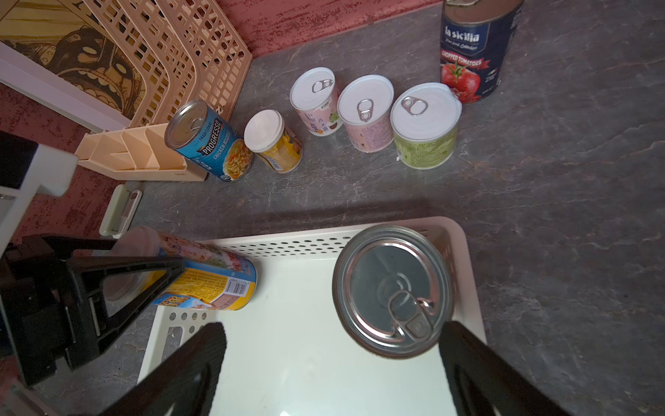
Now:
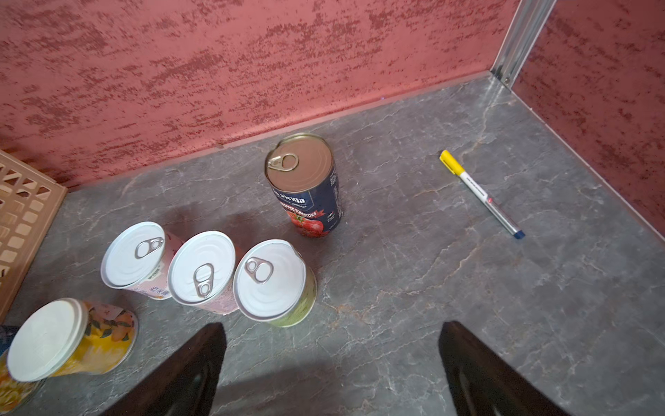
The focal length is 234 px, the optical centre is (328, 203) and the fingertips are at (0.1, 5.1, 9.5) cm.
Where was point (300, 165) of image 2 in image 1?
[482, 1]
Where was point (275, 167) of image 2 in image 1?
[454, 3]
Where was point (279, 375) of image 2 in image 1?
[409, 200]
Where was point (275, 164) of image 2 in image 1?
[454, 0]
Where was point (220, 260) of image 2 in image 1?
[379, 98]
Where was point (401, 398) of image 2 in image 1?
[526, 240]
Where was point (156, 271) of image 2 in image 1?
[326, 104]
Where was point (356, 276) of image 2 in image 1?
[502, 141]
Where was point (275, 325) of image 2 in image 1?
[410, 165]
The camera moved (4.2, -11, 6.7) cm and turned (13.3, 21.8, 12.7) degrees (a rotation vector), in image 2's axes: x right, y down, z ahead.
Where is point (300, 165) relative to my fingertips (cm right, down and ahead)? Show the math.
Match in image 1: (482, 1)
Lens distortion: small, but non-square pixels can throw off triangulation
Estimated depth ≈ 24.1 cm
Right of the camera ≈ -2.8 cm
Down from the camera ≈ -3.7 cm
From the fingertips = (right, down, depth) - fingertips = (-2.8, -3.7, 24.1) - (0.1, 5.1, 9.5) = (-2.9, -8.8, 14.6) cm
If I closed now, would that point be between the fingertips? no
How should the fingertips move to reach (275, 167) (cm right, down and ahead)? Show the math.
Match in image 1: (454, 3)
Lens distortion: small, but non-square pixels can throw off triangulation
Estimated depth ≈ 24.4 cm
Right of the camera ≈ -5.5 cm
Down from the camera ≈ -3.5 cm
From the fingertips = (right, down, depth) - fingertips = (-5.5, -3.5, 24.4) - (0.1, 5.1, 9.5) = (-5.6, -8.6, 14.9) cm
If I closed now, would that point be between the fingertips? no
